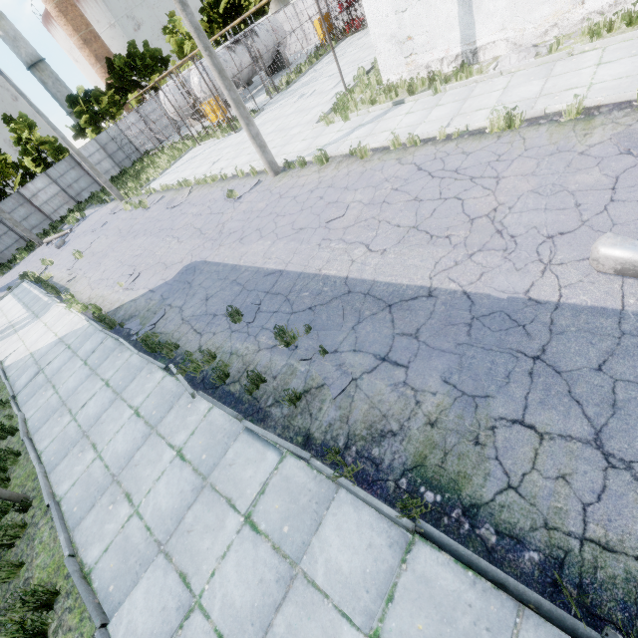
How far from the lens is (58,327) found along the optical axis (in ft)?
40.5

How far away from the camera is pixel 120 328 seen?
9.87 m

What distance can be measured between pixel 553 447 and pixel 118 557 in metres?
6.09

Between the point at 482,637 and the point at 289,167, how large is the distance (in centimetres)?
1328

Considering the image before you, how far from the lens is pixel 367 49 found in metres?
20.5

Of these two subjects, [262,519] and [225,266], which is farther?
[225,266]

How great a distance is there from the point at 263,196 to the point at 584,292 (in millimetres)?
10193

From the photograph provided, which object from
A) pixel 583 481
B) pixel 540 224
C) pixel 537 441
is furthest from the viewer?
pixel 540 224

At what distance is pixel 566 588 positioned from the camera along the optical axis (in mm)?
2717

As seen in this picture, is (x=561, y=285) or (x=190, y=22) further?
(x=190, y=22)

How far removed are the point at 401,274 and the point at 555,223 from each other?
256 cm

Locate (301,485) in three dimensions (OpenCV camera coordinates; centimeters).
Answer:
(-23, 223, 427)

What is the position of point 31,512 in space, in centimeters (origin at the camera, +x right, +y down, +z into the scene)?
(-563, 380, 625)

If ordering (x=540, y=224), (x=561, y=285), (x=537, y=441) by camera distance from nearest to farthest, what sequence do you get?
(x=537, y=441), (x=561, y=285), (x=540, y=224)

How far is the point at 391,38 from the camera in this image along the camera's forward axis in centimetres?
1183

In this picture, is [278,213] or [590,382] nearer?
[590,382]

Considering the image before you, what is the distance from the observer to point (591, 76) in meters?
7.48

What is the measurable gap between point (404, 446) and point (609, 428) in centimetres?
210

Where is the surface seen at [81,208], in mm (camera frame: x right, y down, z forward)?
(-21696, -10052, 29109)

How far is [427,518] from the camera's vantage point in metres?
3.45

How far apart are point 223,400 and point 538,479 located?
15.8 feet

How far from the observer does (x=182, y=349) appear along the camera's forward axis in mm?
7609

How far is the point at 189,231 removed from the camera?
12812 millimetres
